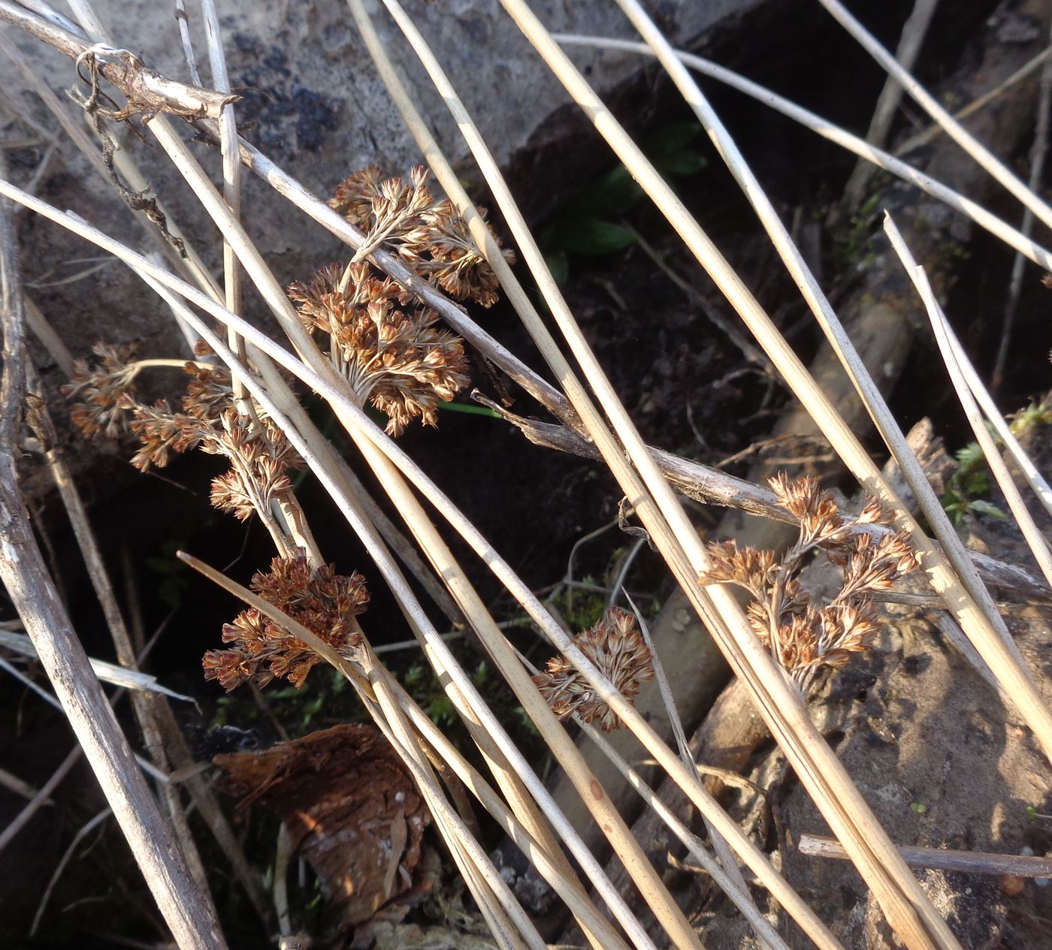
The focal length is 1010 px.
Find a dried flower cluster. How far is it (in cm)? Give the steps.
Location: (187, 429)
Edge pixels: (76, 374), (291, 484)
Apparent size = sqrt((291 - 76)^2 + (484 - 374)^2) = 242 px
Physical size: about 2.2 cm
Depth = focal length * physical size / apparent size = 1010 * 2.2 / 242 = 9.2 cm
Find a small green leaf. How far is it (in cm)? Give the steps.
Location: (592, 236)
Edge pixels: (557, 234), (634, 237)
Apparent size = sqrt((634 - 557)^2 + (237 - 234)^2) = 77 px
Physical size: about 1.1 cm
Depth = focal length * physical size / apparent size = 1010 * 1.1 / 77 = 14.4 cm
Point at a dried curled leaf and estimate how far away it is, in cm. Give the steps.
Location: (342, 816)
Edge pixels: (281, 743), (409, 897)
Apparent size = sqrt((409 - 281)^2 + (897 - 743)^2) = 200 px
Physical size: about 2.1 cm
Depth = focal length * physical size / apparent size = 1010 * 2.1 / 200 = 10.6 cm
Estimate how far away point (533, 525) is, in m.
0.140
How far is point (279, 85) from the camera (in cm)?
11.8
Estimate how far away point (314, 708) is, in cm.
12.5
